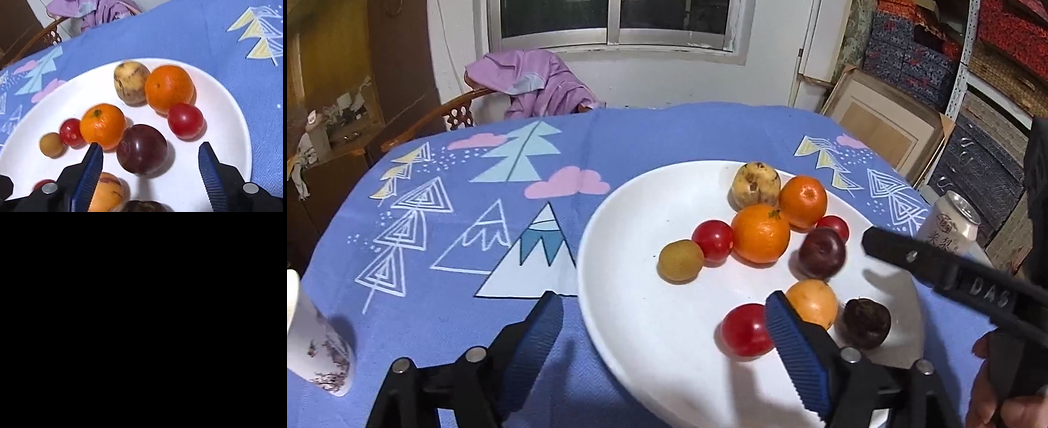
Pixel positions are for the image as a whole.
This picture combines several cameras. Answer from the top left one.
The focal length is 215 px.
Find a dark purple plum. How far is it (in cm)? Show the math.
Position in the image: (142, 149)
Edges: (131, 173), (155, 128)
Size in the image = sqrt((155 - 131)^2 + (173 - 128)^2) = 51 px
True size ≈ 3.7 cm
Distance = focal length * true size / size in the image = 215 * 3.7 / 51 = 15.6 cm
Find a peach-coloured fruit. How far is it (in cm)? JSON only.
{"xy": [106, 195], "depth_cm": 14.0}
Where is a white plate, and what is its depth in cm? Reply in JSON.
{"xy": [227, 98], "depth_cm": 17.2}
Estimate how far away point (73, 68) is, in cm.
35.9
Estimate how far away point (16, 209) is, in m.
0.06
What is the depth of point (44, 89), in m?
0.35
